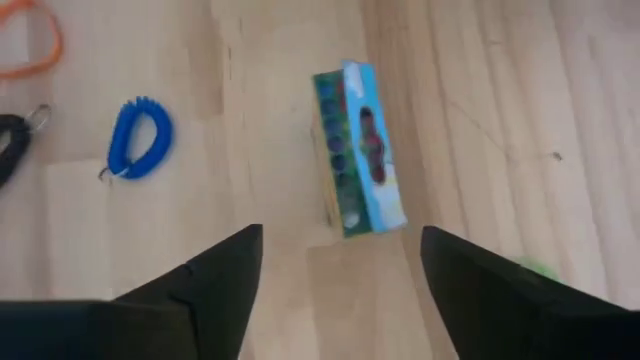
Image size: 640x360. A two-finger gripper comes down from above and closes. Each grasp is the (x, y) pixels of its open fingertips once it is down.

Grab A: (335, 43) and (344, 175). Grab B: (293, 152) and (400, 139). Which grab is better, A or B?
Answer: B

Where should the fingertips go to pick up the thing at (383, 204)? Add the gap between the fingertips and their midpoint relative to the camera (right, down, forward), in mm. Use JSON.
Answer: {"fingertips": [[301, 168], [398, 148]], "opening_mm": 48, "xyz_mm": [16, -12, 157]}

